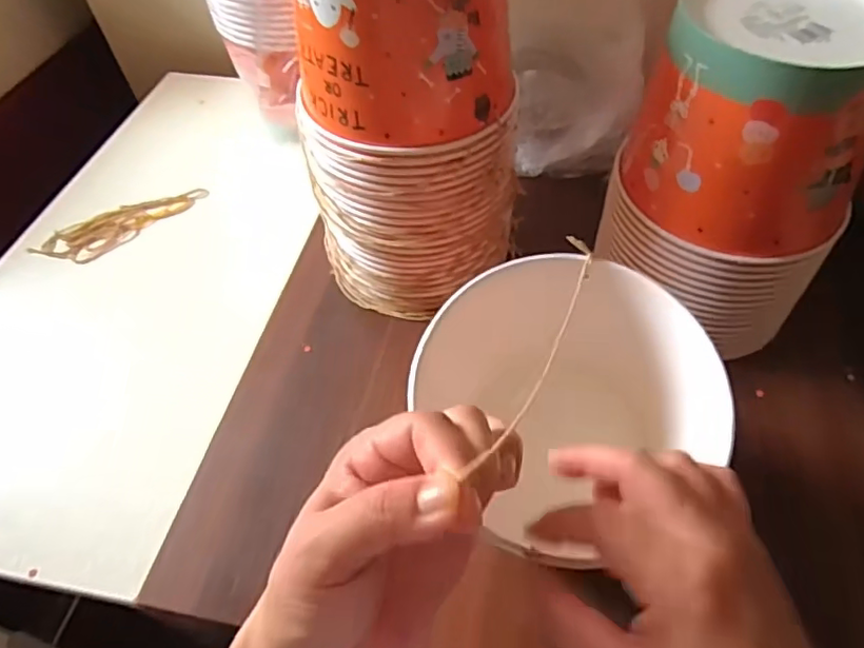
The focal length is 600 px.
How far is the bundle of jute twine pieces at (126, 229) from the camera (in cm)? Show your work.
Edge pixels: (38, 254), (205, 189)
Real span ~ 18.0 cm
Span in the image = sqrt((205 - 38)**2 + (254 - 189)**2) = 179 px
Depth = focal length * real span / span in the image = 600 * 18.0 / 179 = 60.3 cm
